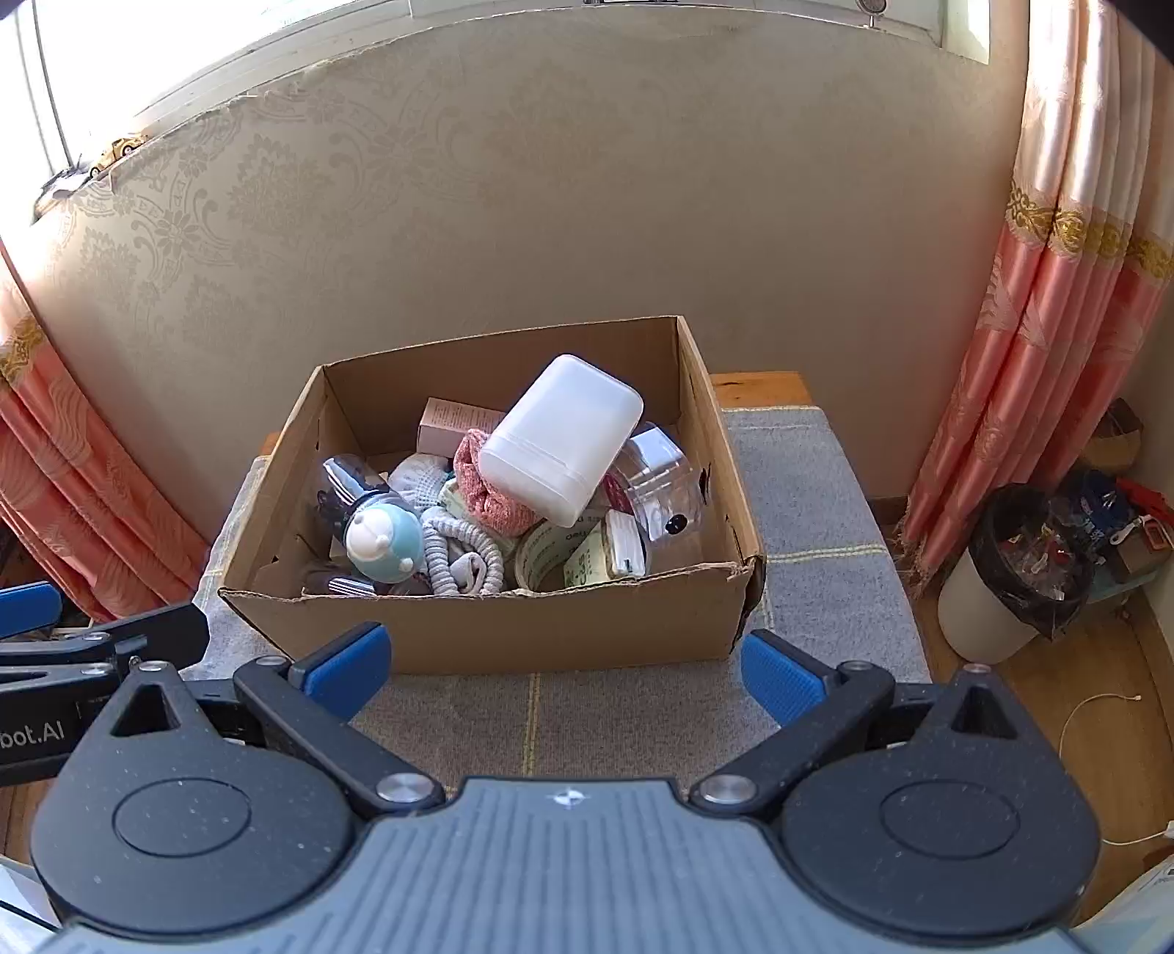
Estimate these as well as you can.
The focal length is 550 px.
<question>How far should the pink knitted sock located at [491, 508] move left/right, up/down and forward/back, in the camera's frame, to reach where the white plastic container located at [560, 439] is?</question>
<answer>Right by 1.6 inches, up by 1.5 inches and back by 1.0 inches</answer>
<question>Is the white plastic container located at [560, 439] narrow enough for the jaws at an opening of 2 inches? (Y/N)</question>
<answer>N</answer>
